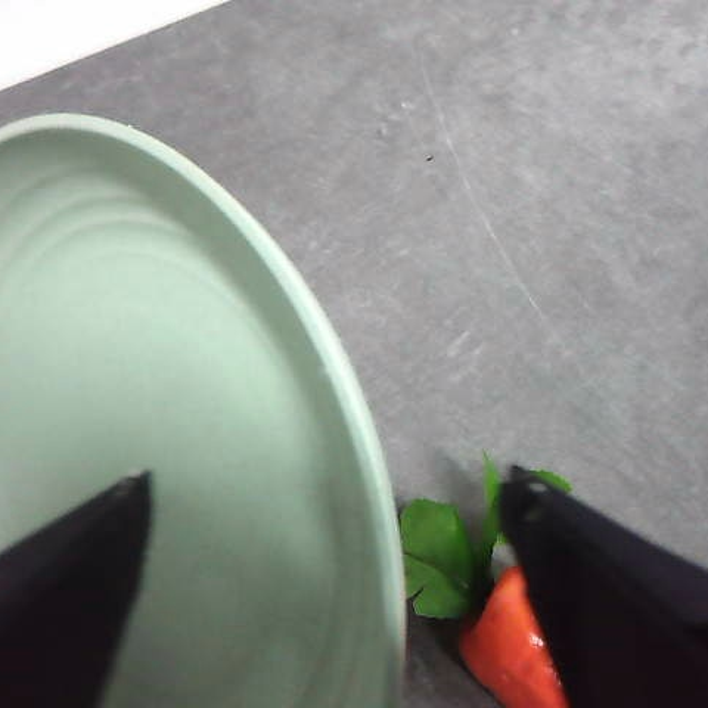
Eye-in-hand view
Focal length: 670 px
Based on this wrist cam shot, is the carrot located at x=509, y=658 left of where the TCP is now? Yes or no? no
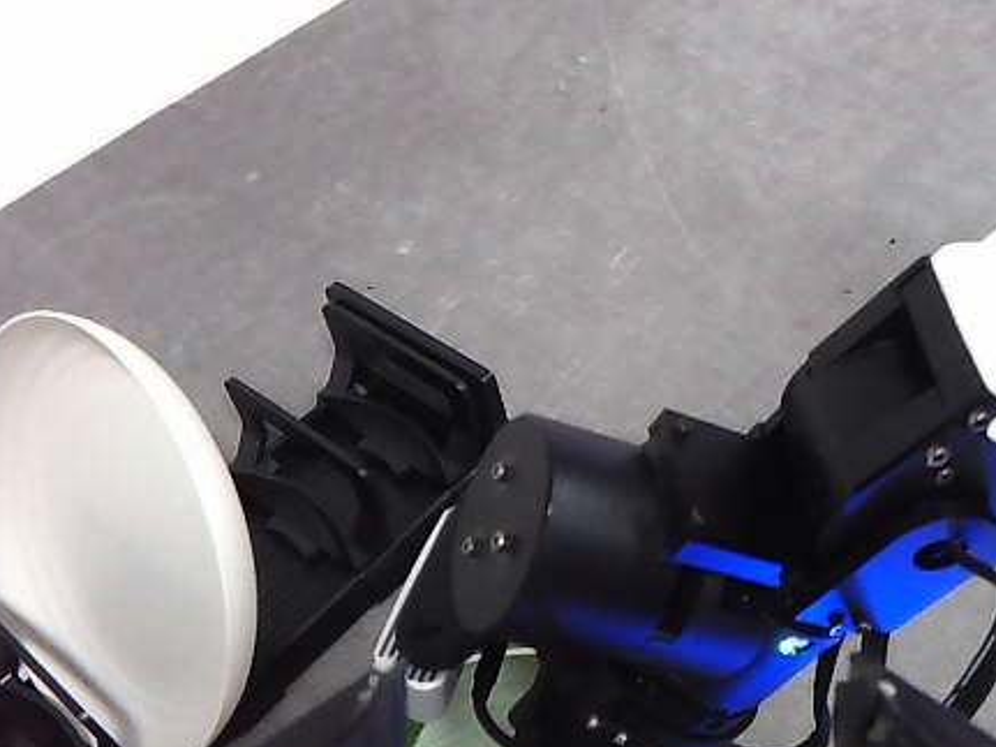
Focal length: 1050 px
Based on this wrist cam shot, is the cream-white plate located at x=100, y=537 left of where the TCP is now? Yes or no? yes
